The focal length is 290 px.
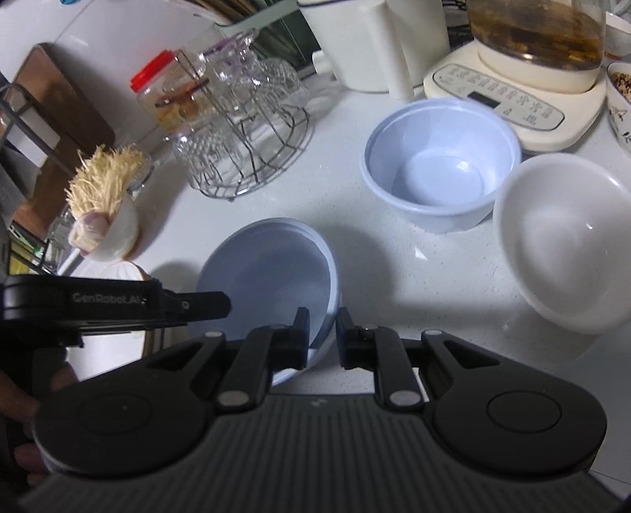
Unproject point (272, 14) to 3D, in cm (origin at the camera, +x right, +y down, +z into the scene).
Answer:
(-6.8, -32.9, 31.9)

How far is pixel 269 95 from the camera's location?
11.37 inches

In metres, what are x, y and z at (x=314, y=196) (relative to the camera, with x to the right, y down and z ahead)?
(-0.005, -0.046, 0.276)

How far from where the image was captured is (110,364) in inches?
10.58

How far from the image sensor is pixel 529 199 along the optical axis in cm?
16.1

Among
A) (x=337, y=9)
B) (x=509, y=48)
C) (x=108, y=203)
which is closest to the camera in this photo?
(x=509, y=48)

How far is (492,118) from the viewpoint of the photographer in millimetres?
184

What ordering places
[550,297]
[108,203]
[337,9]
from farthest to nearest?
[108,203], [337,9], [550,297]

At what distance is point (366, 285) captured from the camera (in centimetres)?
21.1

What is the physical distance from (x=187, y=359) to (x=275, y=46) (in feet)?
1.47

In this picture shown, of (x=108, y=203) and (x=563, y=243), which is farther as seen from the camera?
(x=108, y=203)

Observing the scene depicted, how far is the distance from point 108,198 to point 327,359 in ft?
1.13

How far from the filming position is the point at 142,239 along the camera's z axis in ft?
1.24

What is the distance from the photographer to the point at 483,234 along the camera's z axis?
7.53 inches

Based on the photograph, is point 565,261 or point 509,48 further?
point 509,48

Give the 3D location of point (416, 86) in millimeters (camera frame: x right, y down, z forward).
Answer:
(113, -185, 293)

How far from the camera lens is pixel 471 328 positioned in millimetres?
165

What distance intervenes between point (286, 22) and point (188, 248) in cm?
35.1

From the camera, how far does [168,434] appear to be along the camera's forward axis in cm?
4.1

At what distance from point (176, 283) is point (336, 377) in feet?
0.69

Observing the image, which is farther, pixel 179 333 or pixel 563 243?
pixel 179 333

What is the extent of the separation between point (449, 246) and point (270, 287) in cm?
13.3

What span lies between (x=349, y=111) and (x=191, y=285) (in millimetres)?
268
